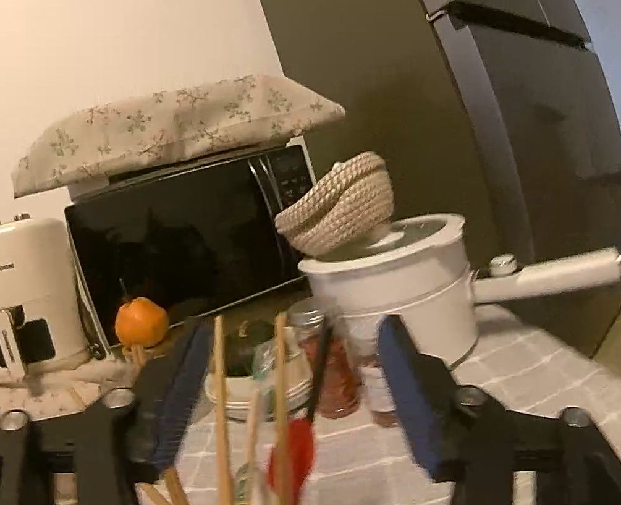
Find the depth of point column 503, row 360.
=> about 42.6 centimeters
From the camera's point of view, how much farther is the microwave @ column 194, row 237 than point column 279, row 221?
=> about 9.2 centimeters
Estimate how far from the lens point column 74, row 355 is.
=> about 57.9 centimeters
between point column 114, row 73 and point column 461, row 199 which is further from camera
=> point column 114, row 73
